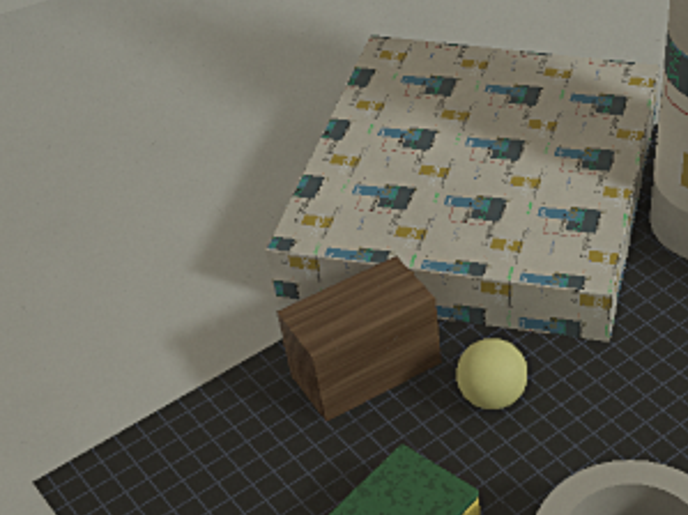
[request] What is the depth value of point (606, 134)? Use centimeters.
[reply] 84 centimeters.
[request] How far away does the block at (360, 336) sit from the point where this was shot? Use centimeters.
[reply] 71 centimeters.
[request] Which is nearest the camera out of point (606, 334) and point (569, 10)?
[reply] Point (606, 334).
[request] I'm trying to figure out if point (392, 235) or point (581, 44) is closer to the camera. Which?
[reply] Point (392, 235).
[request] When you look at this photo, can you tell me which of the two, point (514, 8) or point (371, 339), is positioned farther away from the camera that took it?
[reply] Point (514, 8).
